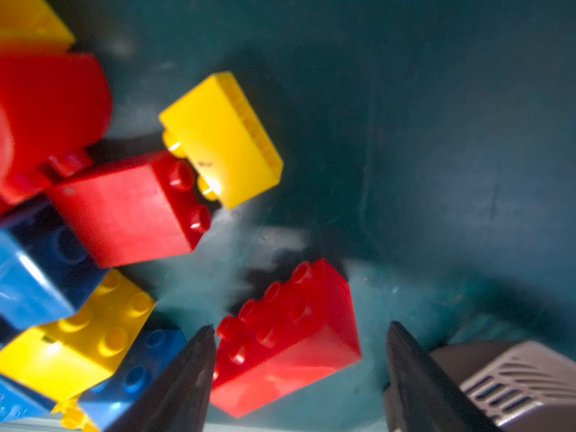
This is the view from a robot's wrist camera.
Find the gripper-frame vertical offset from the pointing axis to the red brick at (287, 339). In mm, please. Return JSON. Use signs: + is up. -> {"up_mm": 9}
Find the gripper-frame vertical offset from the pointing axis to the scoop at (532, 382). In mm, please. Return JSON. Count up as positive. -> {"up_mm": -43}
The gripper must shift which way to line up with the scoop at (532, 382), left or right? Return JSON. -> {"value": "right"}
fingertips to the scoop at (532, 382), forward component along the gripper's pointing direction only? In mm, please. Return JSON. -> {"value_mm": 8}
